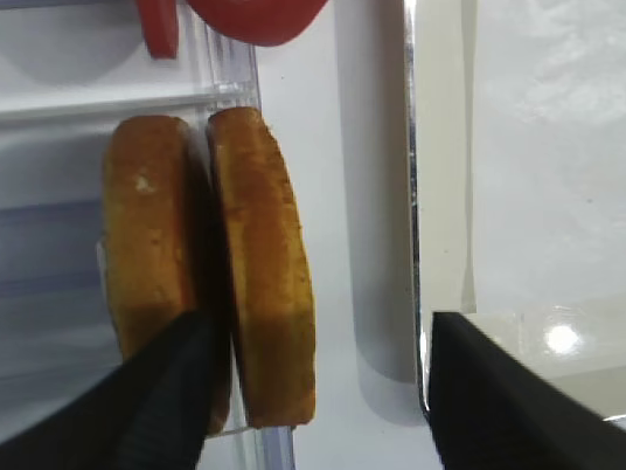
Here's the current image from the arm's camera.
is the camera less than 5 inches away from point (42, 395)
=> nope
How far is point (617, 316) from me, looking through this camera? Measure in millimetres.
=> Estimated at 272 millimetres.
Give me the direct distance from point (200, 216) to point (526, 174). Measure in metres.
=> 0.153 metres or so.
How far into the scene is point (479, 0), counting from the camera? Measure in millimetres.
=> I'd say 222 millimetres.
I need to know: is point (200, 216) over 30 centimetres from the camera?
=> nope
